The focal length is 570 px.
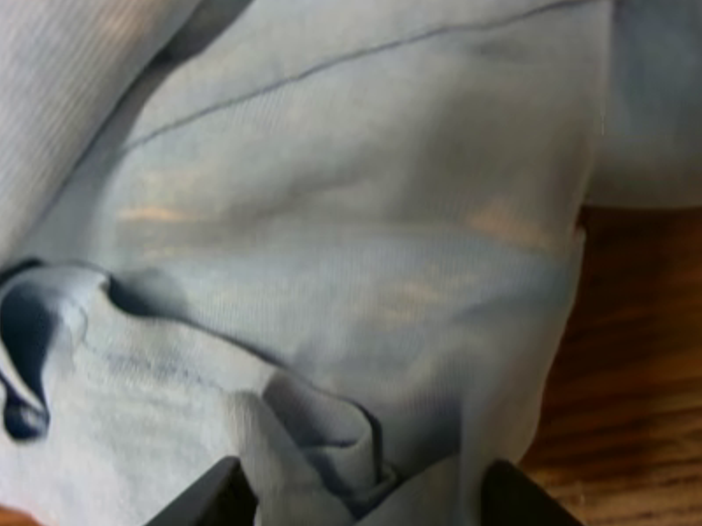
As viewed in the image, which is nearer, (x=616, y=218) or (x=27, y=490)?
(x=616, y=218)

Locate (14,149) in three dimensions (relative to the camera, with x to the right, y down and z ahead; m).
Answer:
(-0.044, -0.015, 0.075)

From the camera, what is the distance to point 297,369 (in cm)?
9.6

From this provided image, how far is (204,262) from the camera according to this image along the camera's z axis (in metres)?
0.092

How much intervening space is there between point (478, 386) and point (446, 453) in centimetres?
1.5

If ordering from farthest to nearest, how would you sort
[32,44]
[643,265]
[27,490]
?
[27,490] > [643,265] > [32,44]

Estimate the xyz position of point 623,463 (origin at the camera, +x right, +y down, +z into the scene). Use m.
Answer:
(0.048, 0.036, 0.098)

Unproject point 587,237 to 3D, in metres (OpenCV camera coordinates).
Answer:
(0.039, -0.004, 0.094)

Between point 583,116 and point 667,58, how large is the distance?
0.036 ft

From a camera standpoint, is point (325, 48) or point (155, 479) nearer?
point (325, 48)

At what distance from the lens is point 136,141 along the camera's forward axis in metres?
0.083

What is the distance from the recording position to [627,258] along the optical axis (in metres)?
0.093

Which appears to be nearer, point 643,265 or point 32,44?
point 32,44

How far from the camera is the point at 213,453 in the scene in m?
0.101

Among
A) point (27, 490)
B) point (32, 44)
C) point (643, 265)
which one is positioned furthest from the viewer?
point (27, 490)

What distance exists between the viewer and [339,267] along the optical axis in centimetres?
8.7

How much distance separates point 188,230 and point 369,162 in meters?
0.032

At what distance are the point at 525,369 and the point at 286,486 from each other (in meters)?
0.045

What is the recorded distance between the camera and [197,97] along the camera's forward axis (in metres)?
0.078

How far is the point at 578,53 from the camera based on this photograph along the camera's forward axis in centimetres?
6.2

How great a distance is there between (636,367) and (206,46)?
0.278 feet

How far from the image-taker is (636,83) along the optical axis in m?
0.066

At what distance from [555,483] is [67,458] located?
0.302ft
